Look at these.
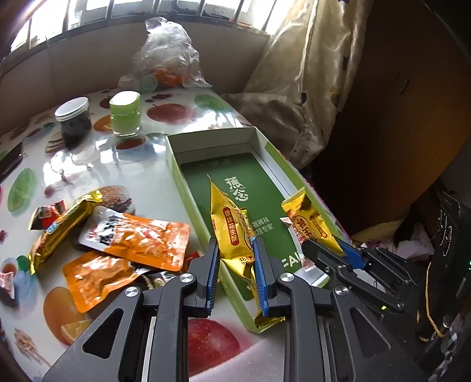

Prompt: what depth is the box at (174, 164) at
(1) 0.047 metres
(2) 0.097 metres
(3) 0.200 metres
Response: (3) 0.200 metres

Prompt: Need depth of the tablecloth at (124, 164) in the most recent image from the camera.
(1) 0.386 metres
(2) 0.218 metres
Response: (2) 0.218 metres

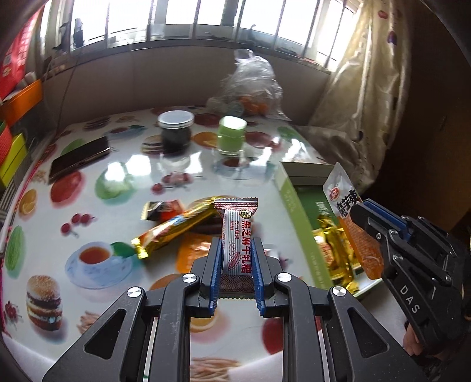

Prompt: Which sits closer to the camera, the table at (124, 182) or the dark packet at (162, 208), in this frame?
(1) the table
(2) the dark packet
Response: (2) the dark packet

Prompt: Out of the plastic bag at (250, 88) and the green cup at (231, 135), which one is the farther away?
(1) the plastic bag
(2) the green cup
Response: (1) the plastic bag

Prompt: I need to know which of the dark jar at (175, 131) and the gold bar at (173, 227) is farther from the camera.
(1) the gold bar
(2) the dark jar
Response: (2) the dark jar

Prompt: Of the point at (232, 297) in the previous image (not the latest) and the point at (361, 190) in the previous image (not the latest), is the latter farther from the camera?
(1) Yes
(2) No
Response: (1) Yes

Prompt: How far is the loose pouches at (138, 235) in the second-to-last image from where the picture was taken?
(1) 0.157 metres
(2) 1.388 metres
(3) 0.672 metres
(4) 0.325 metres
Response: (1) 0.157 metres

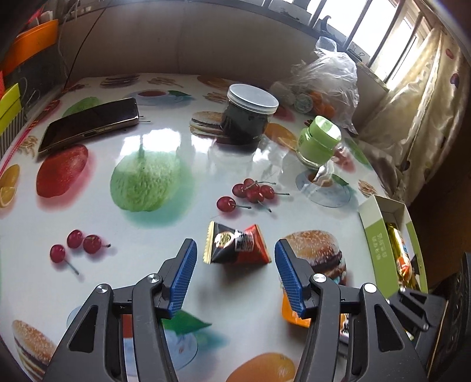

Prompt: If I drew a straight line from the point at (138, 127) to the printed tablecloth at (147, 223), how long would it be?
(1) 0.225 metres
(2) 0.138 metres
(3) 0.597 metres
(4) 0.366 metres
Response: (2) 0.138 metres

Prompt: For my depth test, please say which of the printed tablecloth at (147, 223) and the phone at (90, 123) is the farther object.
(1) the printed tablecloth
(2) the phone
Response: (2) the phone

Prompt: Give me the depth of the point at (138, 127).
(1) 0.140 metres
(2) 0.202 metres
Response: (2) 0.202 metres

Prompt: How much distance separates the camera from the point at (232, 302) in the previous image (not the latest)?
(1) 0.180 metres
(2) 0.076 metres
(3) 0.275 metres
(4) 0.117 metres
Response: (1) 0.180 metres

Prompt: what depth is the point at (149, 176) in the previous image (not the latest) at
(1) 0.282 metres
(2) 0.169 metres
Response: (1) 0.282 metres

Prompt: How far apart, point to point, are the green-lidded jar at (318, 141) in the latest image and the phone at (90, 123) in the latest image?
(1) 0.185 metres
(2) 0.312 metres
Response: (2) 0.312 metres

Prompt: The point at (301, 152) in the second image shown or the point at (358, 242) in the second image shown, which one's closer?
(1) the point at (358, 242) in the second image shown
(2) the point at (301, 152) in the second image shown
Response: (1) the point at (358, 242) in the second image shown

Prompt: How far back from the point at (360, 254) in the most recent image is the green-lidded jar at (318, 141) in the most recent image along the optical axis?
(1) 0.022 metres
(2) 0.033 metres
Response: (2) 0.033 metres

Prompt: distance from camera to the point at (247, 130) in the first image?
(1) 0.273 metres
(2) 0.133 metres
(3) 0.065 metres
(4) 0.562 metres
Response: (1) 0.273 metres

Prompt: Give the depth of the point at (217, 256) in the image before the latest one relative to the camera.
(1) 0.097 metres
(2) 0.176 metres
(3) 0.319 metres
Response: (1) 0.097 metres

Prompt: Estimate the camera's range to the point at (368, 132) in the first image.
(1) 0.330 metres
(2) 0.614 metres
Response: (2) 0.614 metres

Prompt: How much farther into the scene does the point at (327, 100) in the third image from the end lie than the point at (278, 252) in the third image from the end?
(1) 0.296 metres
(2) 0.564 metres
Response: (1) 0.296 metres

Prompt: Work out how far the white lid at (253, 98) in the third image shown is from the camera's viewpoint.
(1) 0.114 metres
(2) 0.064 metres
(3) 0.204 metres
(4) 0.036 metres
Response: (3) 0.204 metres

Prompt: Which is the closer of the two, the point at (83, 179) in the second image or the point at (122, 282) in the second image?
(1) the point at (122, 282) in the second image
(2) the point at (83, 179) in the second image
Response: (1) the point at (122, 282) in the second image

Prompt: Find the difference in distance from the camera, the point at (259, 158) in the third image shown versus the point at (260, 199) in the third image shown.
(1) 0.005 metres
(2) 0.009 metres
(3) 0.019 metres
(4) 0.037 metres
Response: (4) 0.037 metres

